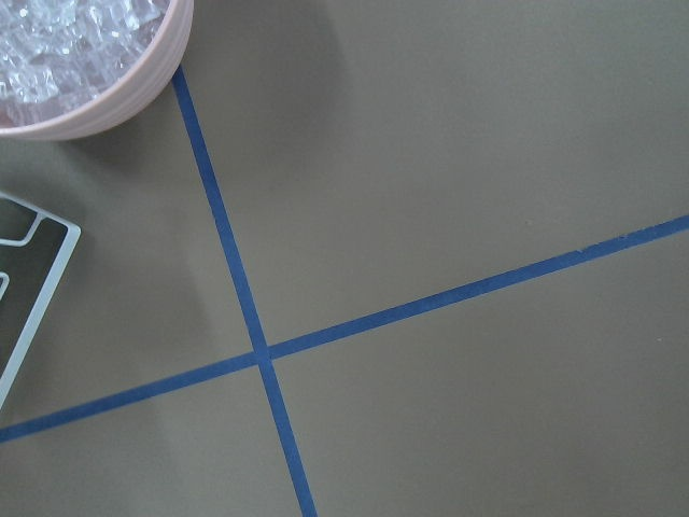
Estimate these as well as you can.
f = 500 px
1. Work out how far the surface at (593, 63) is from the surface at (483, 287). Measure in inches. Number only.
6.9
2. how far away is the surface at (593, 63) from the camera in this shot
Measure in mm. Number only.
349
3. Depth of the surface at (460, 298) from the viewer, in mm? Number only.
355
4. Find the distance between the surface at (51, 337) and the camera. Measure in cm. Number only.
36.0
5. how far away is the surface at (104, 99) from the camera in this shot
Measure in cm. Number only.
26.0
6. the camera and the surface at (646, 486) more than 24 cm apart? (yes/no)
Yes
